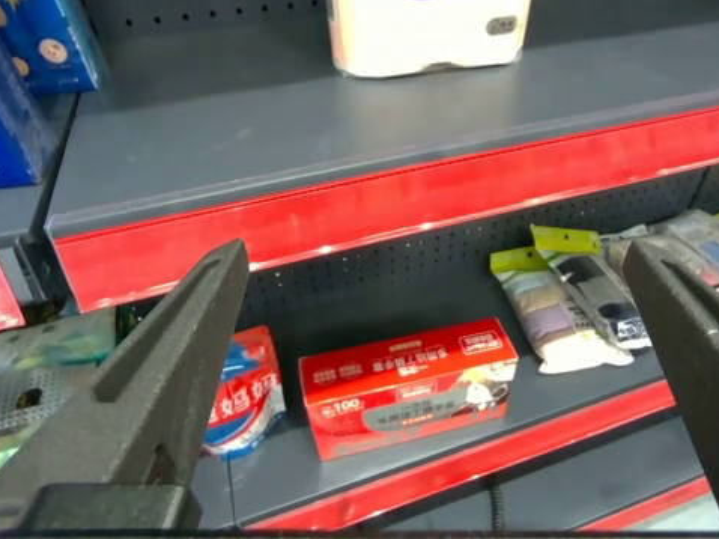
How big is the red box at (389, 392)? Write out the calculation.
True size ≈ 23.0 cm
Opposite edges: (308, 410), (515, 366)
Size in pixels = √((515 - 308)² + (410 - 366)²) = 212 px
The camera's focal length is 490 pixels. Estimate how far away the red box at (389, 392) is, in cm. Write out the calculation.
Depth = focal length × true size / size in pixels = 490 × 23.0 / 212 = 53.2 cm
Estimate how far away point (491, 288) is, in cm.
78.0
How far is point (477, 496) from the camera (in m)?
0.911
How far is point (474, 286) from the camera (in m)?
0.783
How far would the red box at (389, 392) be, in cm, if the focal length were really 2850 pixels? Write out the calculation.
Depth = focal length × true size / size in pixels = 2850 × 23.0 / 212 = 309.2 cm
